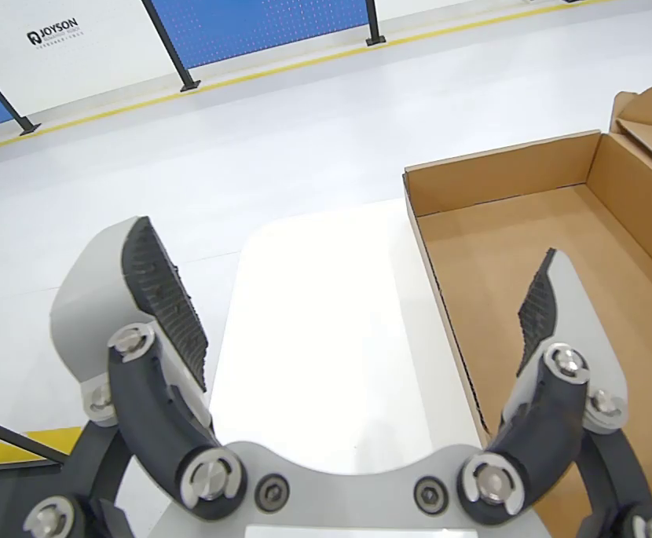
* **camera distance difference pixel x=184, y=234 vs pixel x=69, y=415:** 42 cm
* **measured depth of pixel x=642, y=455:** 24 cm
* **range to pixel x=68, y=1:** 212 cm
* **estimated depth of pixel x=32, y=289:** 152 cm
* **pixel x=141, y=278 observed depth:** 10 cm
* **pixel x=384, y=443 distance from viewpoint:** 28 cm
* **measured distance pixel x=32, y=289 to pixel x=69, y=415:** 67 cm
